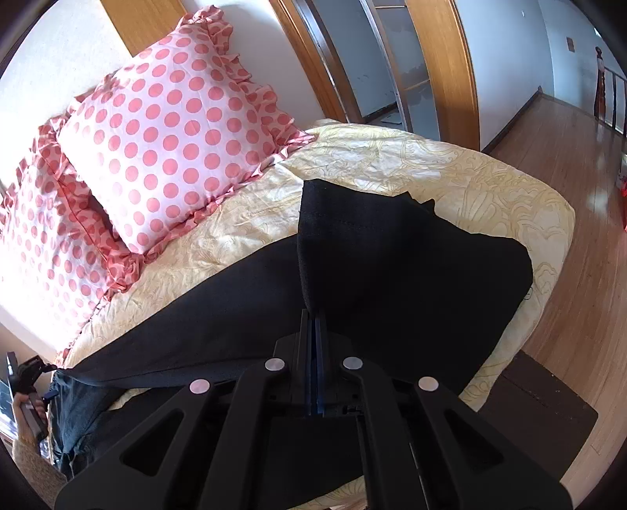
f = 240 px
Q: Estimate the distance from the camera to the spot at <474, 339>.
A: Around 12.4 cm.
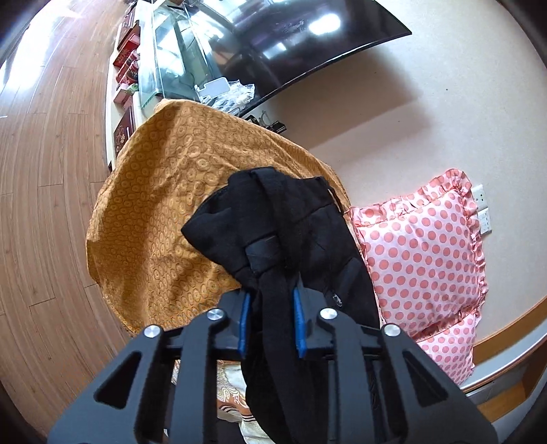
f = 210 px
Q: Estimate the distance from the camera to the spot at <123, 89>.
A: Around 68.7 cm.
